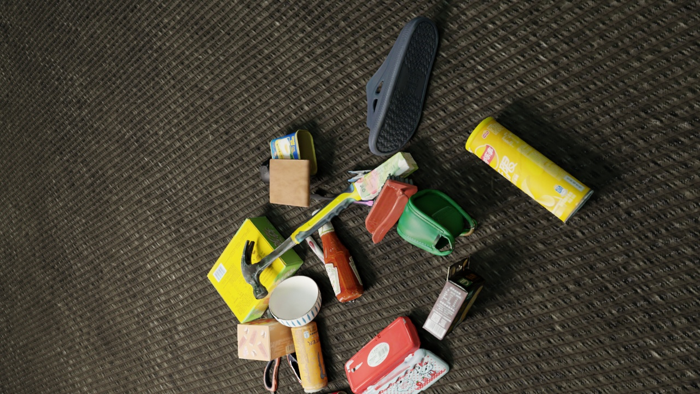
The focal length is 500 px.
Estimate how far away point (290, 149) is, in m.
1.096
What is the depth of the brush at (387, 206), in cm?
98.2
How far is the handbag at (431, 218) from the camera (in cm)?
91.6
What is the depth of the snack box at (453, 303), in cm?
91.2
